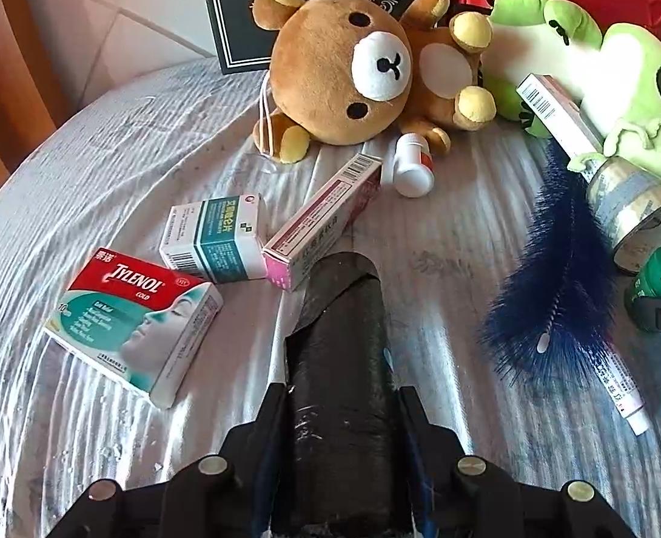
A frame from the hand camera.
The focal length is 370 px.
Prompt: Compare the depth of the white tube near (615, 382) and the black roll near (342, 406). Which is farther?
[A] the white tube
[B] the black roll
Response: [A]

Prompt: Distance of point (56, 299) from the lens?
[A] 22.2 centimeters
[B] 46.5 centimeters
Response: [A]

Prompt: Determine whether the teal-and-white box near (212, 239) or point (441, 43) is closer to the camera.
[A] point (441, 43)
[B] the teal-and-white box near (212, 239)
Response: [B]

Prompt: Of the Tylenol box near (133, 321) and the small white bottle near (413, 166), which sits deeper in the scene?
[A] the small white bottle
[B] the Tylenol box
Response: [A]

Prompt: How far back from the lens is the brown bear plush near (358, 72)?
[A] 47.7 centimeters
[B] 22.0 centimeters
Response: [B]

